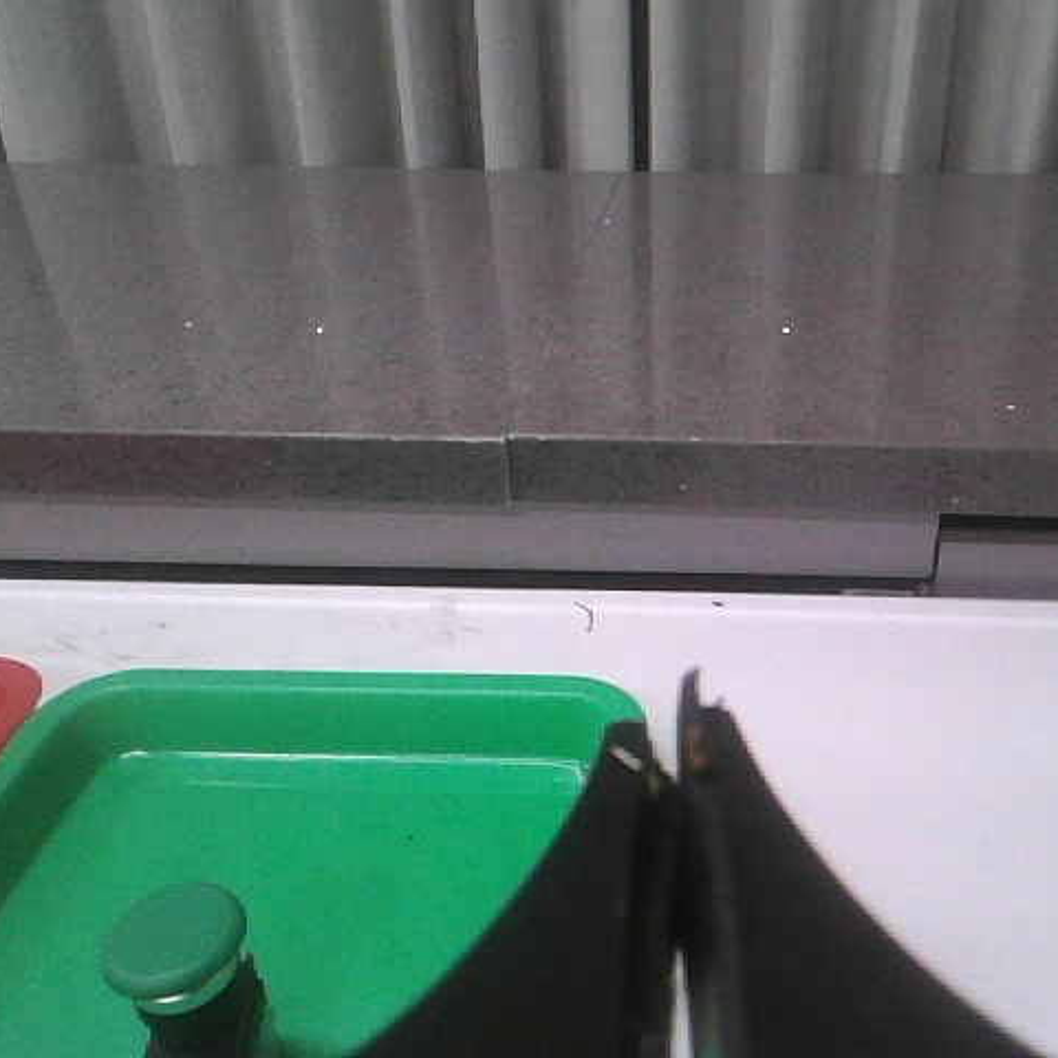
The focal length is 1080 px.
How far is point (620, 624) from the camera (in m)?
0.567
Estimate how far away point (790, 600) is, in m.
0.585
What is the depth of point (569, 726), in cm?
47.0
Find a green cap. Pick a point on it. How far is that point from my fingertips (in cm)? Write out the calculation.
Where the fingertips would meet: at (679, 801), depth ≈ 11.7 cm
Green cap: at (170, 948), depth ≈ 29.9 cm
Ahead = object depth - fingertip depth = 29.9 - 11.7 = 18.2 cm
Right of the fingertips ≈ -13.4 cm
Down from the fingertips ≈ 9.0 cm
Total distance = sqrt(ahead^2 + right^2 + down^2) = sqrt(18.2^2 + (-13.4)^2 + 9.0^2) = 24.3 cm
